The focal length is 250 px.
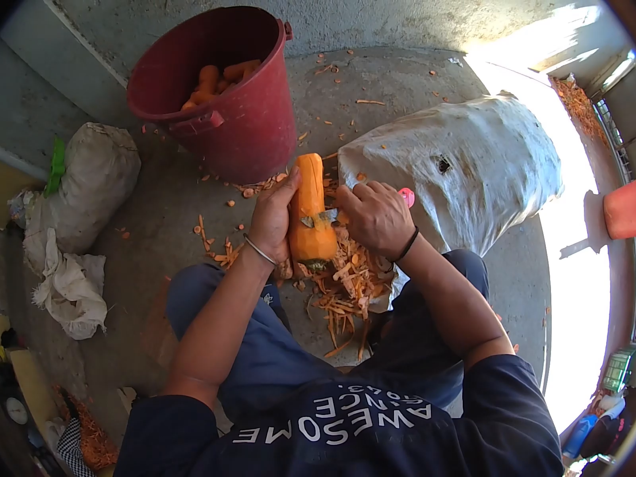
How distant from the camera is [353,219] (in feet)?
1.081

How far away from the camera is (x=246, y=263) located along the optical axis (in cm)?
30.7

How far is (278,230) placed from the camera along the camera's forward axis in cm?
30.9

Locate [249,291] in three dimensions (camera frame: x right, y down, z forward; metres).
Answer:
(-0.092, 0.071, 0.315)

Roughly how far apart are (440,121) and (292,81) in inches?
27.25

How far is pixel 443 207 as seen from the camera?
0.648 meters

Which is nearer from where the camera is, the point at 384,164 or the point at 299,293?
the point at 384,164

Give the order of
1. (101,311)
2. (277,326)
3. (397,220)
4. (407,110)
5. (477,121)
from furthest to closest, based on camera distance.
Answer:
(407,110) → (101,311) → (477,121) → (277,326) → (397,220)

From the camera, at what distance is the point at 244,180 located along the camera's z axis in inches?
33.90

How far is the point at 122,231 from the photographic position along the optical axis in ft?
2.733

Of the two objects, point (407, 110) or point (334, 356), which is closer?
point (334, 356)

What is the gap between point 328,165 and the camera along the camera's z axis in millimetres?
894

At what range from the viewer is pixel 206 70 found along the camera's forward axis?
59.2cm

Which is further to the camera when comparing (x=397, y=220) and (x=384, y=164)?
(x=384, y=164)

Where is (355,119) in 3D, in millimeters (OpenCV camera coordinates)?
(155, -478, 895)

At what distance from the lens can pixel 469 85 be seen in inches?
35.51

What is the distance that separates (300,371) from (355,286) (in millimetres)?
421

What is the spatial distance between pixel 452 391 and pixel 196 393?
1.420ft

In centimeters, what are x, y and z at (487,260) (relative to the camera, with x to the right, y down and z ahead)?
(69.1, 8.4, 81.8)

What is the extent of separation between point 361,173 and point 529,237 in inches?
33.86

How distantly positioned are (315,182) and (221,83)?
635 mm

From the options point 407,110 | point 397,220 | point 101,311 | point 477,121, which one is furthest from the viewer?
point 407,110

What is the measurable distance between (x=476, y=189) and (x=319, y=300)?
61.6 centimetres
